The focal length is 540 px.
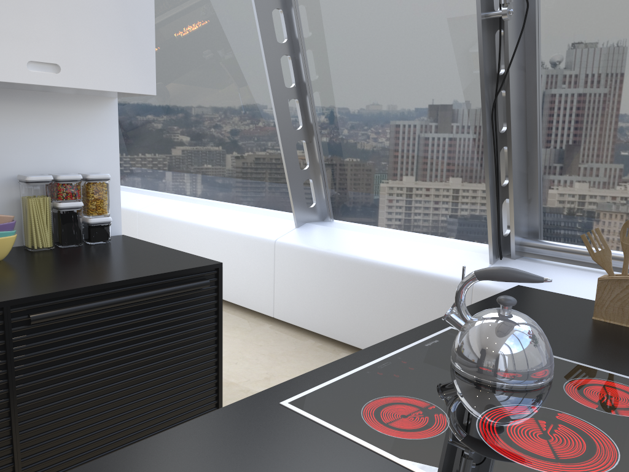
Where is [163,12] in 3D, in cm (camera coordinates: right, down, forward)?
(-129, -190, 463)

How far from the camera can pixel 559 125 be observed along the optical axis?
2.78 meters

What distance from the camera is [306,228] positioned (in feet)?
13.1

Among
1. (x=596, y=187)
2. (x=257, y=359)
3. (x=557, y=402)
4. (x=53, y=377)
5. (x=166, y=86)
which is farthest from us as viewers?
(x=166, y=86)

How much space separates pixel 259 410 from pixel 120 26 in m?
1.83

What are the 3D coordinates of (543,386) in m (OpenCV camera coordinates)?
(0.48, 0.31, 1.13)

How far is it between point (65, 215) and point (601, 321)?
6.81ft

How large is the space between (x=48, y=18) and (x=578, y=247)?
2639 mm

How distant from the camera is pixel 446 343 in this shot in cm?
136

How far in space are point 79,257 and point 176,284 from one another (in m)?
0.45

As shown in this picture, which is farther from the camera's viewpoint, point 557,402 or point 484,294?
point 484,294

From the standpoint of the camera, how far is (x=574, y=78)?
265 cm

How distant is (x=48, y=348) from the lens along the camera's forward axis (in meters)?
1.73

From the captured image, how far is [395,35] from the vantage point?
322 centimetres

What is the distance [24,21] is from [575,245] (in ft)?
8.85

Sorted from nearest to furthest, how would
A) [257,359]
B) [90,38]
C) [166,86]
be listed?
[90,38] < [257,359] < [166,86]

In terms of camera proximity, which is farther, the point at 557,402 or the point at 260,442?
the point at 557,402

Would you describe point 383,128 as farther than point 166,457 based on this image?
Yes

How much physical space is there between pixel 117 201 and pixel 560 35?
2295 mm

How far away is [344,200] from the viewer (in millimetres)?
4028

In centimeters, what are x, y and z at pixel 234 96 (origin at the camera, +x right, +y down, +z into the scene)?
(-65, -113, 442)

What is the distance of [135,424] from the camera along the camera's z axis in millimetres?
1997

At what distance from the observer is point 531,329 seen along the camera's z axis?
1161 millimetres
